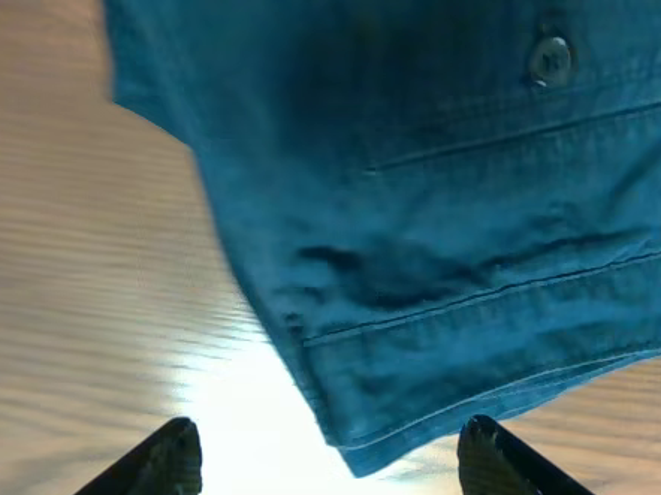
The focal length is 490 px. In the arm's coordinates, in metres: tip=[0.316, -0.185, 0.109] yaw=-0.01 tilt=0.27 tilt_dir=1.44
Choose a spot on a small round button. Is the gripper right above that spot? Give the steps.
Small round button: pixel (551, 62)
Spot straight below the gripper: (320, 304)
Gap right in the image ≈ 0.086 m
Gap up in the image ≈ 0.095 m
Image right, in the arm's axes = (cos(yaw), sin(yaw)) = (cos(-0.01), sin(-0.01)) = (1.000, -0.010)
Image up, in the arm's axes = (-sin(yaw), cos(yaw)) = (0.010, 1.000)
Move = gap right × image right + gap up × image up = 0.086 × (1.000, -0.010) + 0.095 × (0.010, 1.000) = (0.087, 0.094) m
Target = tip + move = (0.316, -0.185) + (0.087, 0.094) = (0.403, -0.091) m
Length of the move = √(0.087² + 0.094²) = 0.128 m
Lined up (within 0.02 m)? 0.128 ≥ 0.02, so no
